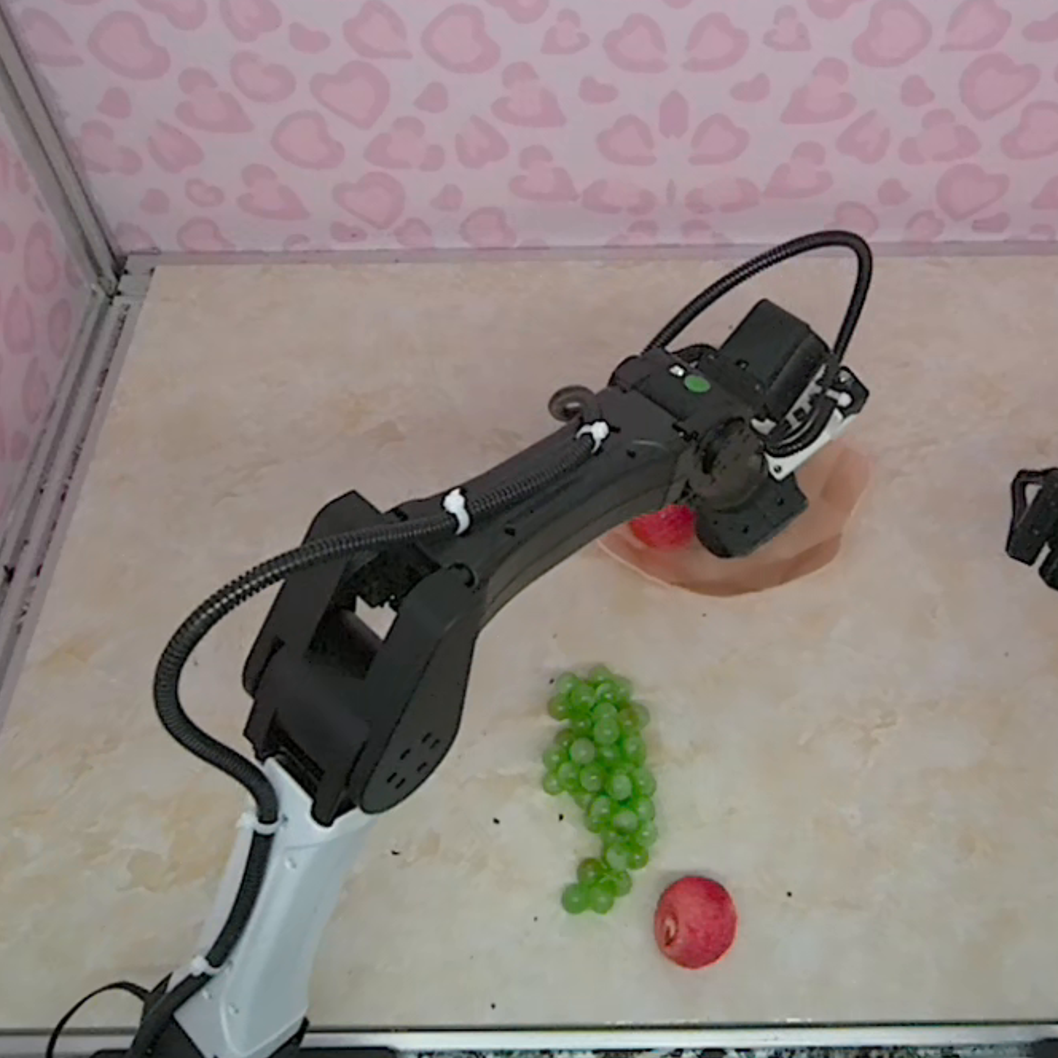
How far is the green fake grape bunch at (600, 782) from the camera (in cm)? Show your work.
Opposite edges: (582, 669), (619, 894)
Actual span ≈ 15.6 cm
Apparent span = √((619 - 582)² + (894 - 669)²) = 228 px
Focal length ≈ 1190 px
Depth = focal length × actual span / apparent span = 1190 × 15.6 / 228 = 81.4 cm
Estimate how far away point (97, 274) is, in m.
1.256
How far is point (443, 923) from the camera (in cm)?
82.8
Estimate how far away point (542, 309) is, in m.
1.192
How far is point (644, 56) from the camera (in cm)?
109.4
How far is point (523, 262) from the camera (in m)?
1.237
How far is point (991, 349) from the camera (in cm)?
117.0
